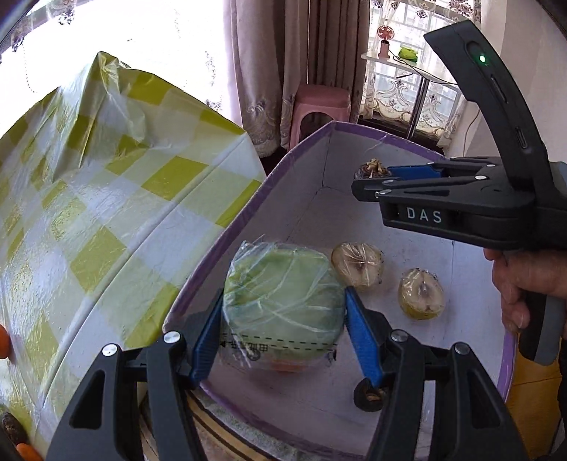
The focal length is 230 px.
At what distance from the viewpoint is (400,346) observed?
0.214ft

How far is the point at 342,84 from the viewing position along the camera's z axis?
3.909 ft

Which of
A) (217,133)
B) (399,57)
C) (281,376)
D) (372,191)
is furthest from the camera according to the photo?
(399,57)

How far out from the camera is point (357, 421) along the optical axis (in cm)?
15.6

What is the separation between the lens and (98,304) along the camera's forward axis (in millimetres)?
124

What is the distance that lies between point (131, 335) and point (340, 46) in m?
1.515

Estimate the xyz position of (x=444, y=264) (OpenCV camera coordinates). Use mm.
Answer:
(231, 47, 265)

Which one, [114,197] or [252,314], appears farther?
[114,197]

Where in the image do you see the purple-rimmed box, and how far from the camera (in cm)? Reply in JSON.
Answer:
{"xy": [250, 210], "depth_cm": 17.8}

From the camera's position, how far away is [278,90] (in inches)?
35.73

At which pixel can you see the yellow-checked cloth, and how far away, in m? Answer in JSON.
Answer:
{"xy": [102, 200], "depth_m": 0.194}

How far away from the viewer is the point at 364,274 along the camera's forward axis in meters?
0.231

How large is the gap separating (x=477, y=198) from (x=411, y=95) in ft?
5.824

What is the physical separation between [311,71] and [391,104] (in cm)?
67.5

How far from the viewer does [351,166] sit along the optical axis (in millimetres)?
313

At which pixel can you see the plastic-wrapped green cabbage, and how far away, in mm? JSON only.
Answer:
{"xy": [282, 299], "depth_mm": 100}

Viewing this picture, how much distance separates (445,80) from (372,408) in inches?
78.26

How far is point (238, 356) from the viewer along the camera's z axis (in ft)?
0.274

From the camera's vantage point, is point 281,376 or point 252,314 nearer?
point 252,314

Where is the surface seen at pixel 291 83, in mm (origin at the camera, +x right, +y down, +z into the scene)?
(35, -675, 889)
